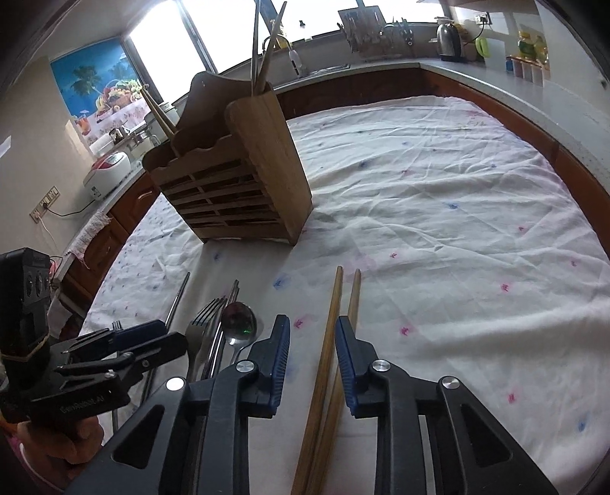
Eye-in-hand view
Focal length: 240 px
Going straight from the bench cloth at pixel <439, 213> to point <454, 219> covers 16 millimetres.
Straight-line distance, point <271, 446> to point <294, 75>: 1856 millimetres.
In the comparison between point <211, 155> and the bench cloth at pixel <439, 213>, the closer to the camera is point <211, 155>.
